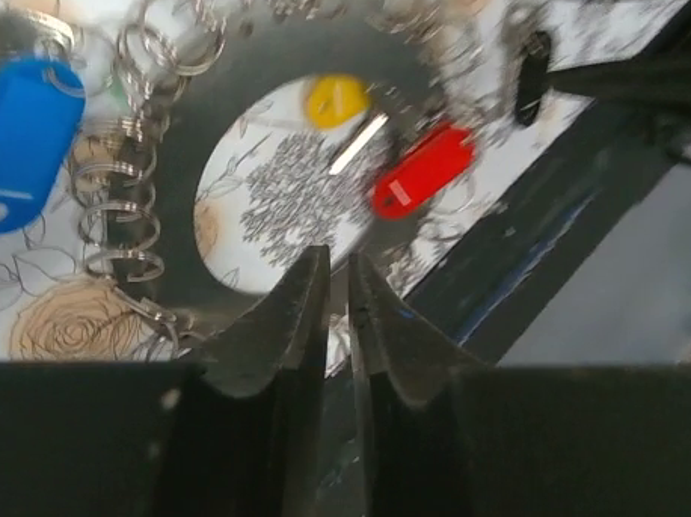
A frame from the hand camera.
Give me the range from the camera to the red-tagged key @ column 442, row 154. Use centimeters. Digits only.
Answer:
23.7
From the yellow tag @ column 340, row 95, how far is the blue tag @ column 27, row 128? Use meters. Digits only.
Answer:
0.101
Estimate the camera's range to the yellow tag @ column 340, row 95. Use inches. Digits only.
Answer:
8.2
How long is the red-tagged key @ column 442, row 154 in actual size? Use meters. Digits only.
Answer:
0.051
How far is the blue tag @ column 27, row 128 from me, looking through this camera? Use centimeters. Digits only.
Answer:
14.8
